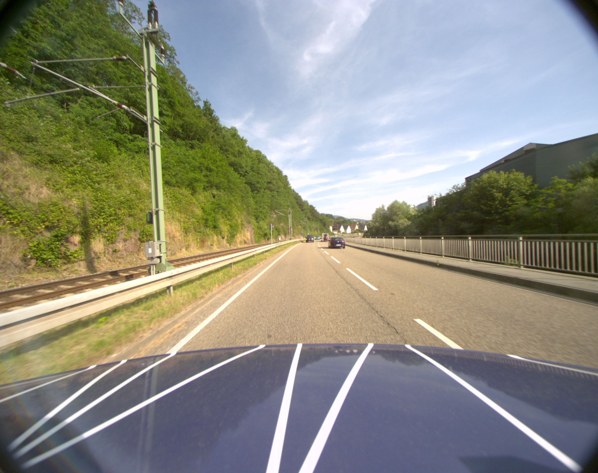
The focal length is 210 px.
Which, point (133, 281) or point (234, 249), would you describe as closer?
point (133, 281)

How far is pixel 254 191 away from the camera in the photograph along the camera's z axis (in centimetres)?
6100

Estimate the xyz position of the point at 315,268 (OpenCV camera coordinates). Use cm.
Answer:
(79, 151, 1085)

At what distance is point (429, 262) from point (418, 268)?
4.42 ft

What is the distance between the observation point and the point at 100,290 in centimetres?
739

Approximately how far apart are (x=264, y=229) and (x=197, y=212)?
2677 cm

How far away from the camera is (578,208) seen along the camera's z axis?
70.7 ft

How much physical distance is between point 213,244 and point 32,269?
670 inches

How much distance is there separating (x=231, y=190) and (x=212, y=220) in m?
11.4

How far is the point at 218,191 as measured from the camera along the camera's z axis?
34.4 metres

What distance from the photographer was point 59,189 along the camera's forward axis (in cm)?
1151

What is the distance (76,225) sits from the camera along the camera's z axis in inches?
441

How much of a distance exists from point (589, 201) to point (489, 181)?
63.9 feet

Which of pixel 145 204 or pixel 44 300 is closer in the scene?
pixel 44 300

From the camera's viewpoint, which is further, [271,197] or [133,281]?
[271,197]

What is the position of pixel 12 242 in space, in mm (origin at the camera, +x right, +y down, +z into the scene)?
(-12262, 162, 8958)

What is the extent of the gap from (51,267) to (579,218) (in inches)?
1732

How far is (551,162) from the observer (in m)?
34.4

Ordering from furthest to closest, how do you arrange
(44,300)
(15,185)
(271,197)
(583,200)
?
(271,197)
(583,200)
(15,185)
(44,300)

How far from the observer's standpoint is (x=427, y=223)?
1858 inches

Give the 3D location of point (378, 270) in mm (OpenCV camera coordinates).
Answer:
(3713, 1486, 9930)

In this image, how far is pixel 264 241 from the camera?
162 feet

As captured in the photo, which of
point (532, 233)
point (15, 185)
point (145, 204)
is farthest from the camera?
point (532, 233)
